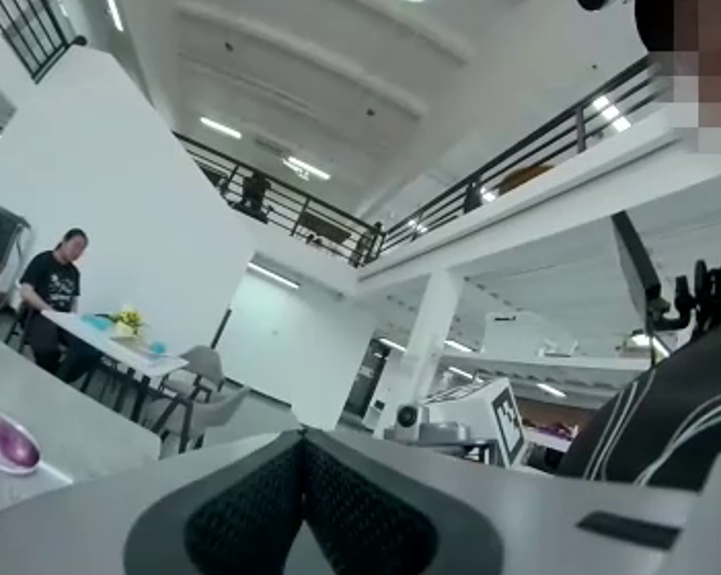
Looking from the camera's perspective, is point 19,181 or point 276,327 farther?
point 276,327

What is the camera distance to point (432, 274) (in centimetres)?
329.7

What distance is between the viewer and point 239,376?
500.3cm

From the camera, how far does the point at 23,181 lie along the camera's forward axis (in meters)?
2.185

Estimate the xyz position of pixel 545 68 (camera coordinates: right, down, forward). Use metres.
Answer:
(2.406, -2.645, 3.227)

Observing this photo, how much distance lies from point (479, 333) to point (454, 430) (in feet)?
17.460

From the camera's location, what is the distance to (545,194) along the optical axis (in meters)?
2.046

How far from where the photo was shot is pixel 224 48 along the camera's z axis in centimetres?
481.9

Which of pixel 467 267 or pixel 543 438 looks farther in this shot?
pixel 467 267

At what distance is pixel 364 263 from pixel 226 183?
2882mm

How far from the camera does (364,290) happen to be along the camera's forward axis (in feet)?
16.998

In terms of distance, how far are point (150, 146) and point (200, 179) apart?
76.7cm

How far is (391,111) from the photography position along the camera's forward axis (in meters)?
5.577

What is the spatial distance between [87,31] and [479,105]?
657.0 cm

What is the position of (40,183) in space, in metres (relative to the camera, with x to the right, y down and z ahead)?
(-3.583, -1.213, 2.289)

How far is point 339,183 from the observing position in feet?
24.510

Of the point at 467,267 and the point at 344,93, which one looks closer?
the point at 467,267

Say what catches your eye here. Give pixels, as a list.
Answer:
- eggplant [9,442]
